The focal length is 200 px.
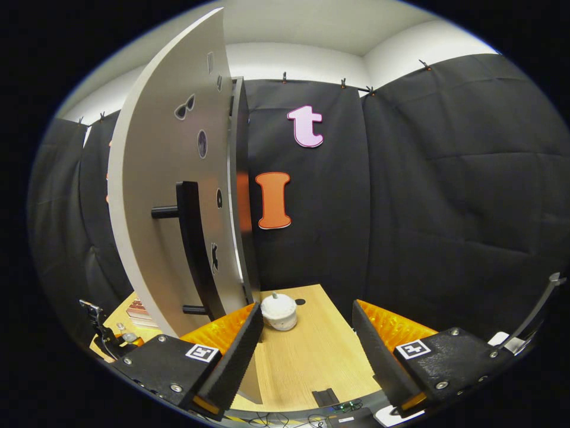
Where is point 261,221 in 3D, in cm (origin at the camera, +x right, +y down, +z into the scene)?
(-12.8, 4.5, 102.8)

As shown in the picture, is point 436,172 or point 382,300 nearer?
point 436,172

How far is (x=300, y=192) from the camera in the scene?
1029 mm

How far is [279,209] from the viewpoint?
103.0cm

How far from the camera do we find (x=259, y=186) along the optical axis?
39.48 inches

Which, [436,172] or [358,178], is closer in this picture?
[436,172]

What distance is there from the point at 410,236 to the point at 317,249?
1.723ft

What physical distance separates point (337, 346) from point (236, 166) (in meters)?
0.738

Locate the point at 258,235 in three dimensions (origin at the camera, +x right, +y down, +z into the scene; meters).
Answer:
(-0.146, 0.134, 1.030)

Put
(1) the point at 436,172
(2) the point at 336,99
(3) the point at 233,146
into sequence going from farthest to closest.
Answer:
(2) the point at 336,99 > (1) the point at 436,172 > (3) the point at 233,146

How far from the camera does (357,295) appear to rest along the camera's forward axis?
43.24 inches

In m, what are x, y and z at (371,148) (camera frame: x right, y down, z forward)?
(0.527, -0.467, 1.028)

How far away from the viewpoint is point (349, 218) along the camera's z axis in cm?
105.6

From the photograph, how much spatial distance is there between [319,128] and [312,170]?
305 mm

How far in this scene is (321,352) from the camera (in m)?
0.493

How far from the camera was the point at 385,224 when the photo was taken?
97.2cm

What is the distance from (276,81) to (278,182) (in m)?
0.776

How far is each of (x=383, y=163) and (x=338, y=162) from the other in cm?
26.7

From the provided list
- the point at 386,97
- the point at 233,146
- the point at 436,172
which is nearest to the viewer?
the point at 233,146

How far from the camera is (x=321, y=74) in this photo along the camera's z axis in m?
1.358

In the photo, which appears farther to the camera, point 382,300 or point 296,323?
point 382,300

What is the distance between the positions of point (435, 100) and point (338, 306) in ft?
4.873

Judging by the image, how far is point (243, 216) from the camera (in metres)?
0.537
